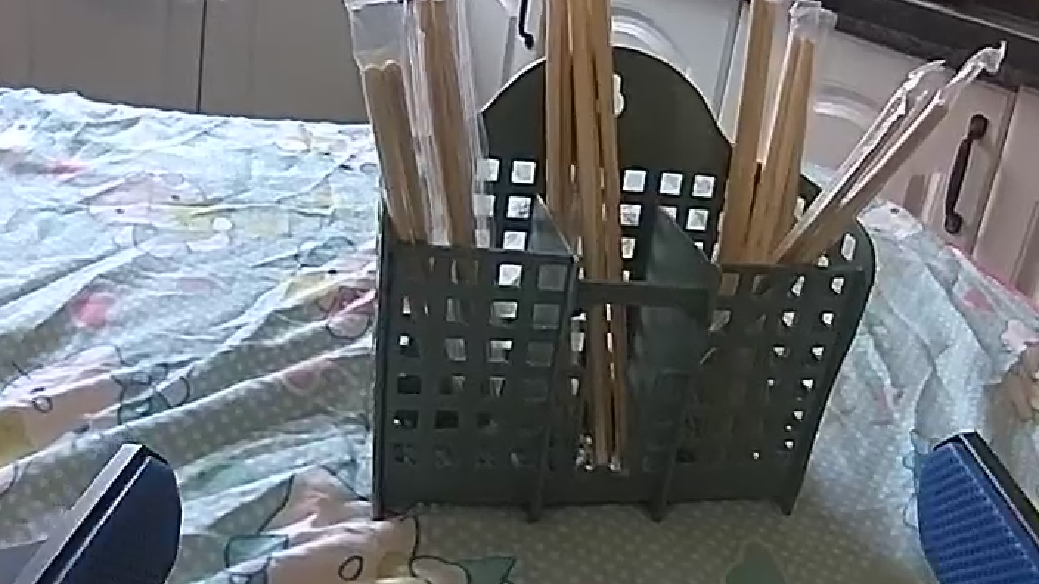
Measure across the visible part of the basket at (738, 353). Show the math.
True span ≈ 17.7 cm
Edge pixels: (622, 501), (626, 47)
Span in the image = √((626 - 622)² + (501 - 47)²) = 454 px
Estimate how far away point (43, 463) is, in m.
0.29
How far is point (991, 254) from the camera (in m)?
0.86
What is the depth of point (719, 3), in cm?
113.0
